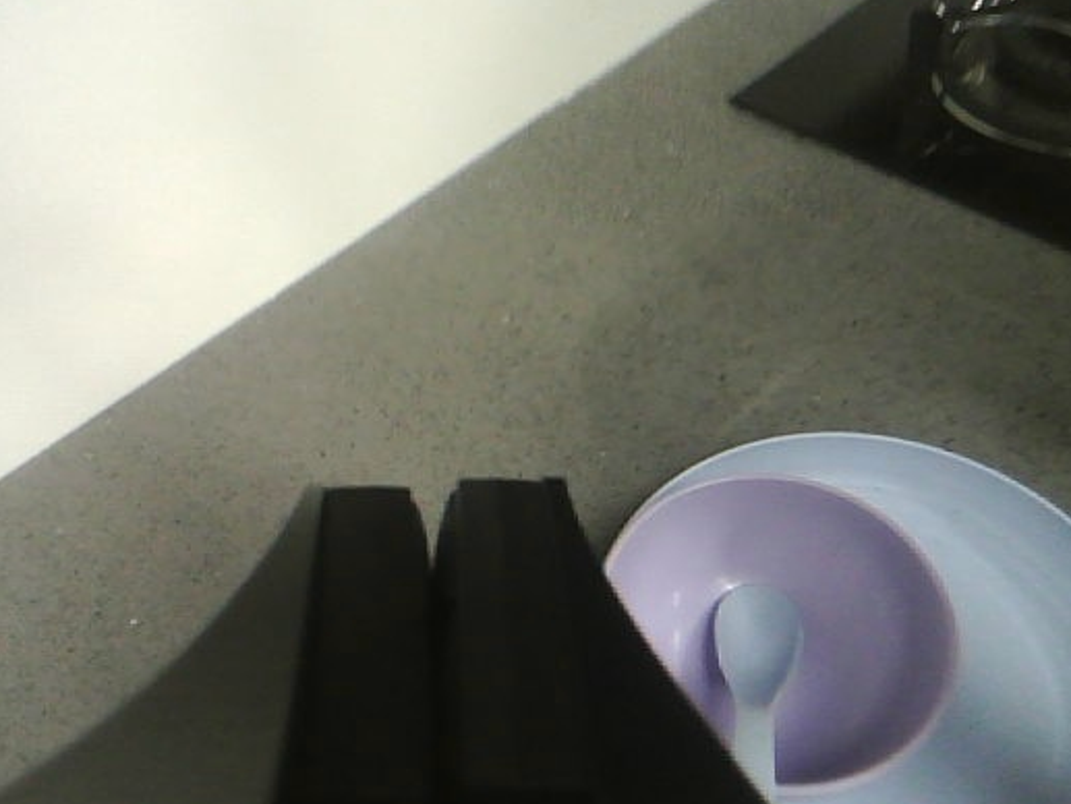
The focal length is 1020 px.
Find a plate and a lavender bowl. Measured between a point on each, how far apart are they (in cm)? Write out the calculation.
Plate: at (1020, 757), depth ~ 40.1 cm
Lavender bowl: at (866, 691), depth ~ 41.7 cm
Offset in the image plane ~ 5.7 cm
Depth offset = 41.7 - 40.1 = 1.6 cm
Distance = sqrt(offset in the image plane**2 + depth offset**2) = sqrt(5.7**2 + 1.6**2) = 5.9 cm
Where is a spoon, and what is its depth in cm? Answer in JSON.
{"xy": [757, 618], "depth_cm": 46.1}
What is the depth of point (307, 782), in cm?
7.2
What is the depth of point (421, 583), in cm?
9.5
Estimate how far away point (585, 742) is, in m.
0.07
